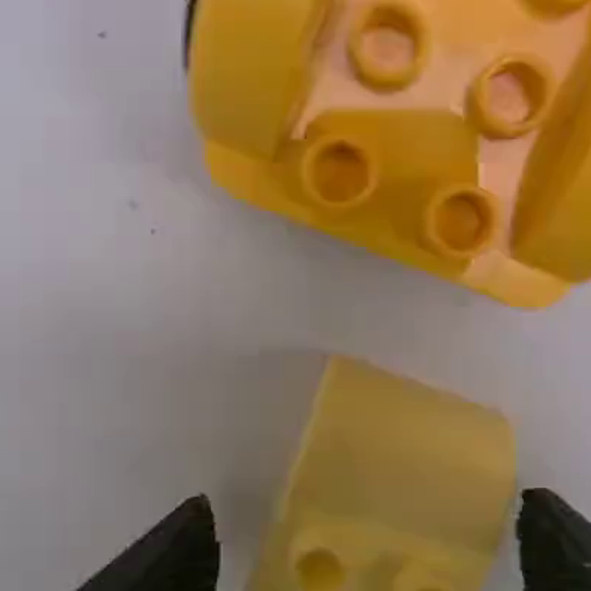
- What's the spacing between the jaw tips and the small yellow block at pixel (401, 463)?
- 0.6in
